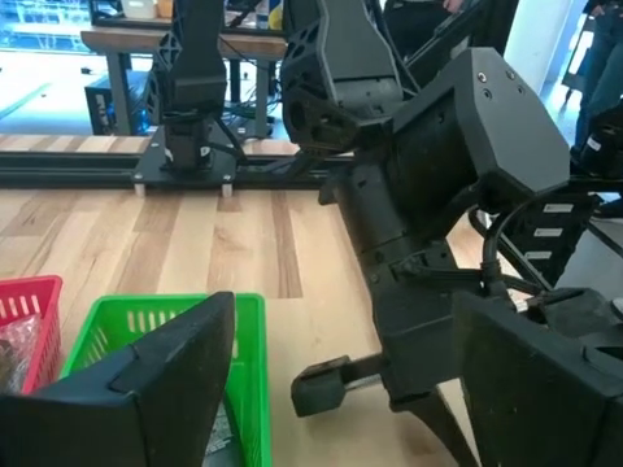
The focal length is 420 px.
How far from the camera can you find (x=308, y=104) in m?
0.259

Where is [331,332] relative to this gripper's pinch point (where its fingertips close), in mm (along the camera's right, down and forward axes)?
(6, 62, 239)

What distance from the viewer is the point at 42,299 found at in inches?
11.64

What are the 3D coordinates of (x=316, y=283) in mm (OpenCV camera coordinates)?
(4, 48, 403)

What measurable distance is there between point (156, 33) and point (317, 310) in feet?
5.375

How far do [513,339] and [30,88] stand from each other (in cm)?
438.1

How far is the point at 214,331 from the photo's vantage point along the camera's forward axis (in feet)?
0.283

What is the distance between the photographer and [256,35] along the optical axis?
1.691 meters

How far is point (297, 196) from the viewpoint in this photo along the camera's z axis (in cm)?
55.0

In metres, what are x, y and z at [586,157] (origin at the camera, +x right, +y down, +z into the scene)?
(0.400, -0.111, 0.608)

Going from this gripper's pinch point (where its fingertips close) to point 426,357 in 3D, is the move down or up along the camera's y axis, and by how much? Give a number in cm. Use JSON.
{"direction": "down", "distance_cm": 3.7}

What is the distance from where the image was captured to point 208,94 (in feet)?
1.562

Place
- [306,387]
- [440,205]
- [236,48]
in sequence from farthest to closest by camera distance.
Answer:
1. [236,48]
2. [306,387]
3. [440,205]

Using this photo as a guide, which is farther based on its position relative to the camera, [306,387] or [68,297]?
[68,297]

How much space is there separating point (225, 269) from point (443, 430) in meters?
0.246

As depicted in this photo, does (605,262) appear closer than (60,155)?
No

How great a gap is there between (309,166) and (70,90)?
380.6 centimetres

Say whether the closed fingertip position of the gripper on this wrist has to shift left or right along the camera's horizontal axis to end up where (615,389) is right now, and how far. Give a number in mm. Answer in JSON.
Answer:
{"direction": "right", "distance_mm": 34}

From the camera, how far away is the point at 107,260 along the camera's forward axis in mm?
411

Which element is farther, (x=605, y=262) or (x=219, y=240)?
(x=605, y=262)

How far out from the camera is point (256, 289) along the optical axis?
38.8 centimetres

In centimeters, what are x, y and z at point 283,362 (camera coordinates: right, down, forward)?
(-2.1, 9.8, 31.9)

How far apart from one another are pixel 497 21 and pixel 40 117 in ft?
10.884

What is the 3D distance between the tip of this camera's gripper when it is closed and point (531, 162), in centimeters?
13.6

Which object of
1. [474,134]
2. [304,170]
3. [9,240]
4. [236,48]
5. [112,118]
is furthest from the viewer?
[112,118]

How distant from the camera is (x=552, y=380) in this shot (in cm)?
6.9

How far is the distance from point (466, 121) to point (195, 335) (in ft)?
0.530
